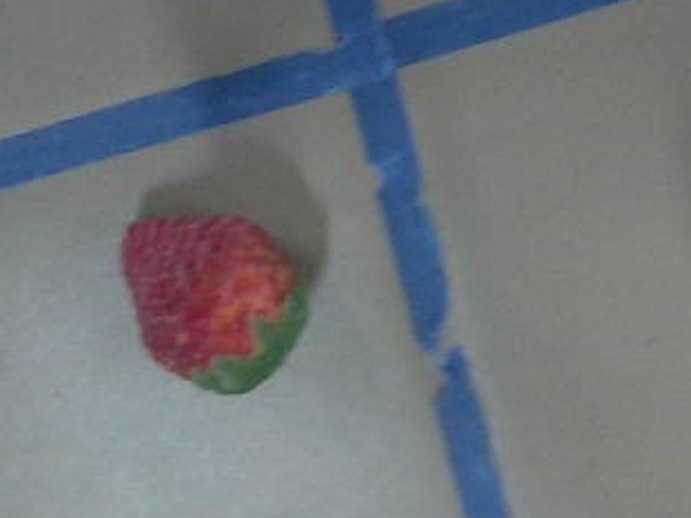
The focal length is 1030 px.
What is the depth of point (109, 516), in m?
0.227
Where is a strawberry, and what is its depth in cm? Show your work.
Position in the image: (222, 308)
Edge pixels: (211, 218), (217, 390)
Size in pixels = √((217 − 211)² + (390 − 218)²) = 172 px
True size ≈ 3.4 cm
Depth = focal length × true size ÷ size in pixels = 1030 × 3.4 ÷ 172 = 20.4 cm
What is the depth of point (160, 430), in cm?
22.1
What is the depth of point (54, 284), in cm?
21.5
